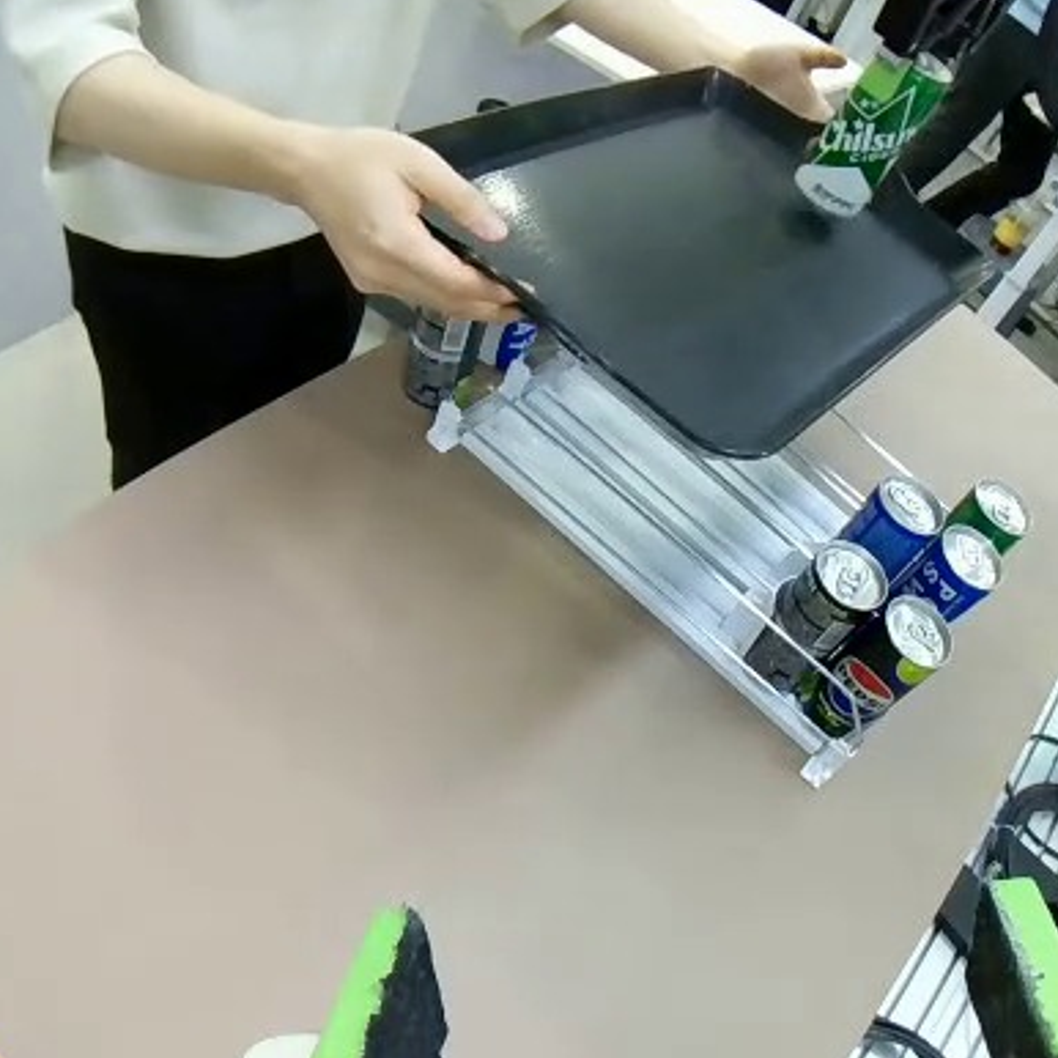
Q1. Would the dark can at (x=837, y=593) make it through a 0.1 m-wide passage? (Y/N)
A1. Y

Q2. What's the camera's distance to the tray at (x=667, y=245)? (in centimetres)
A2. Approximately 59.7 cm

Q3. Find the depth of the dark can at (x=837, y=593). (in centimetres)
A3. Approximately 60.2 cm

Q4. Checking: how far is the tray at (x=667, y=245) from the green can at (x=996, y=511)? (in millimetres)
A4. Approximately 297 mm

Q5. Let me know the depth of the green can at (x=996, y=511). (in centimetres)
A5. Approximately 67.7 cm

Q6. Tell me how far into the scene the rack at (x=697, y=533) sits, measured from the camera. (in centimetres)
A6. Approximately 74.8 cm

